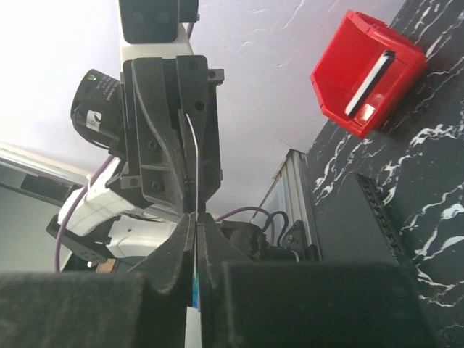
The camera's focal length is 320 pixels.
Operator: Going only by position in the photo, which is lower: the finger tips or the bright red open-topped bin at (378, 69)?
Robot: The finger tips are lower in the photo.
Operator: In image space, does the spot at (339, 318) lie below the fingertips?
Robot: Yes.
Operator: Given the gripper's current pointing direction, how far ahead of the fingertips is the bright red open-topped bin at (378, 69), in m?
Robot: 0.270 metres.
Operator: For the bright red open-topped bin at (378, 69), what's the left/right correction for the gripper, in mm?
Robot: From here, 227 millimetres right.
